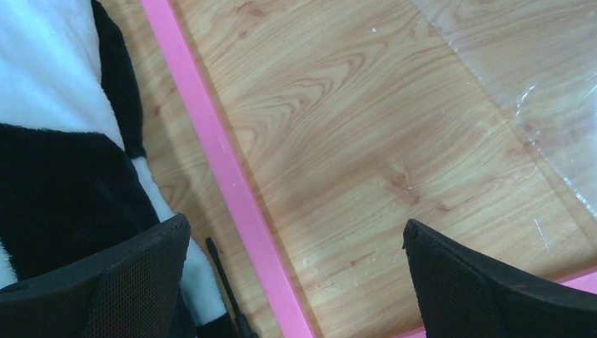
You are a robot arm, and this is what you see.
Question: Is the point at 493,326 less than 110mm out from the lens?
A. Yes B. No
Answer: A. Yes

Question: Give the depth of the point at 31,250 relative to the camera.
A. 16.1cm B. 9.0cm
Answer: A. 16.1cm

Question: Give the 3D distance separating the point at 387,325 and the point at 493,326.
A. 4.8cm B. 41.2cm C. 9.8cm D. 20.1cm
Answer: D. 20.1cm

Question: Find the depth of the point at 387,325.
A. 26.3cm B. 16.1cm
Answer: A. 26.3cm

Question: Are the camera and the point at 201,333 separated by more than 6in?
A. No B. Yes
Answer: B. Yes

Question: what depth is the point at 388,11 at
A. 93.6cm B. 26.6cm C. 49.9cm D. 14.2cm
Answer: B. 26.6cm

